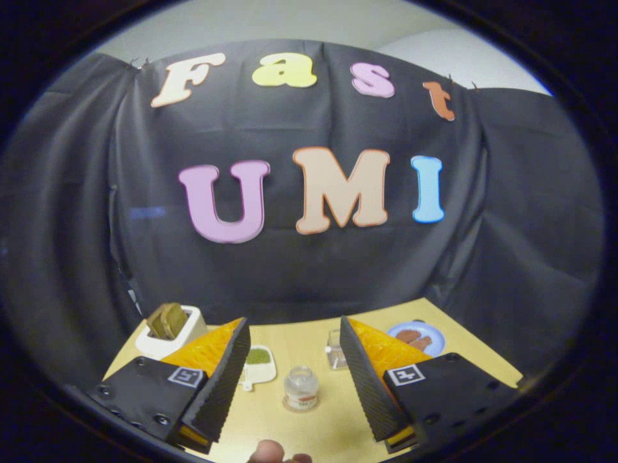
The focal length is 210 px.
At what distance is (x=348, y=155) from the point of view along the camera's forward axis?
661 millimetres

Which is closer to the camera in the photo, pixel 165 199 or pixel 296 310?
pixel 165 199

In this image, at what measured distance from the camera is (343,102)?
612mm

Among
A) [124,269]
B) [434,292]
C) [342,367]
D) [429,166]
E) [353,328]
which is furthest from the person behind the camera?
[434,292]

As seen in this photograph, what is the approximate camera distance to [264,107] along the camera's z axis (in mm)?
571

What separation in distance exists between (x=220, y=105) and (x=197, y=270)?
656 millimetres

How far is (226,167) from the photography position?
0.597 metres

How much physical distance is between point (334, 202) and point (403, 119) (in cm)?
50.5

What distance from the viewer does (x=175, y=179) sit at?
22.31 inches

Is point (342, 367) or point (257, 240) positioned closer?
point (342, 367)

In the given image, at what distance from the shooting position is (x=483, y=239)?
0.829 metres

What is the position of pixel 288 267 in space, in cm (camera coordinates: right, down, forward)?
(-7.1, 14.0, 71.2)

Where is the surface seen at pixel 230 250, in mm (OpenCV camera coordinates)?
(-259, 70, 659)

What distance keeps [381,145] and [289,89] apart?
0.402 metres

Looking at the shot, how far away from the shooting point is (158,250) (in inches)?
23.73

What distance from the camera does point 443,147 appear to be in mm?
741

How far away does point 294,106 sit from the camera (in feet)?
1.927

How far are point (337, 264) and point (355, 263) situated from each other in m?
0.071

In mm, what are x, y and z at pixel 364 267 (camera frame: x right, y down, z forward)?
(209, 153, 770)

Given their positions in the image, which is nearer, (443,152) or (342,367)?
(342,367)

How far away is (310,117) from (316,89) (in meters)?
0.148

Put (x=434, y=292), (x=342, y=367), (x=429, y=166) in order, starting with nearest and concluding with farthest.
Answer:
(x=342, y=367)
(x=429, y=166)
(x=434, y=292)

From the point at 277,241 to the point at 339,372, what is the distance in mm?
489
